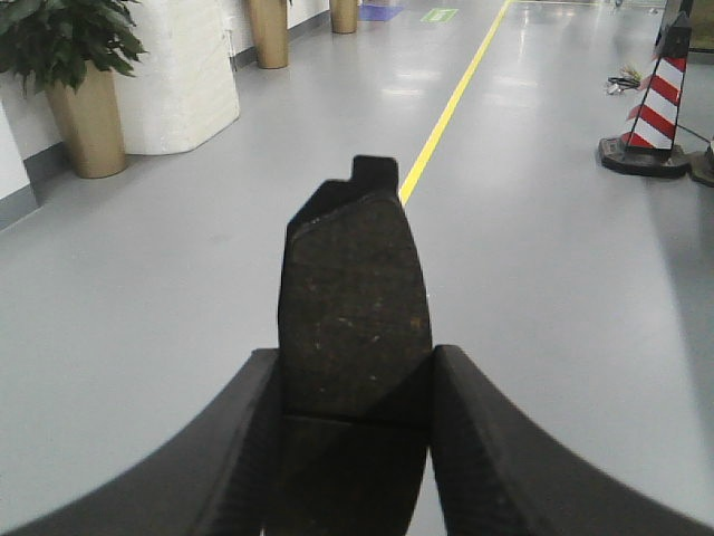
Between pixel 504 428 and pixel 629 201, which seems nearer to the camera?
pixel 504 428

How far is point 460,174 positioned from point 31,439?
1.947 metres

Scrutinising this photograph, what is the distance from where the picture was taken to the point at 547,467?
7.9cm

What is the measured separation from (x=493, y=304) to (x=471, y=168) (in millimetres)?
1040

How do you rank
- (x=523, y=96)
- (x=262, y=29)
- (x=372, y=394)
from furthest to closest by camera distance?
(x=262, y=29) > (x=523, y=96) > (x=372, y=394)

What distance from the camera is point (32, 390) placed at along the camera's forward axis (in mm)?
1483

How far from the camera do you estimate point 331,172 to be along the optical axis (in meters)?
2.593

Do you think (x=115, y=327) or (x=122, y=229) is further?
(x=122, y=229)

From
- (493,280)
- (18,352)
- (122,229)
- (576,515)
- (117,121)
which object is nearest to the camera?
(576,515)

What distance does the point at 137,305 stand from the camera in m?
1.781

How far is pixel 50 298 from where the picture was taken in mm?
1824

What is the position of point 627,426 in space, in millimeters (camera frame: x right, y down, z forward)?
(666, 431, 1370)

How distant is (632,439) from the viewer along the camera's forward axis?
1338 millimetres

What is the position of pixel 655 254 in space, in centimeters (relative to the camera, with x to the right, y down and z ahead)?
(107.5, 1.0, 200.4)

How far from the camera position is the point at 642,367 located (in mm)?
1534

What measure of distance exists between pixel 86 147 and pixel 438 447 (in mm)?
2750

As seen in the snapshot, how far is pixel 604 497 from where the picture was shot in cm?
7.8

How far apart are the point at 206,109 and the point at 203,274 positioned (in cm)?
131.5

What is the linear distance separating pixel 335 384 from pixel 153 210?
236.6 cm

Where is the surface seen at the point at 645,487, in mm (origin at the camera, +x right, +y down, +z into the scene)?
(632, 518, 1219)

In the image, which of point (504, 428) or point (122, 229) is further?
point (122, 229)

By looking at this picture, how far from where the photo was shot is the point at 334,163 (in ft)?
8.811

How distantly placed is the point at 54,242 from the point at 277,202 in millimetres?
867
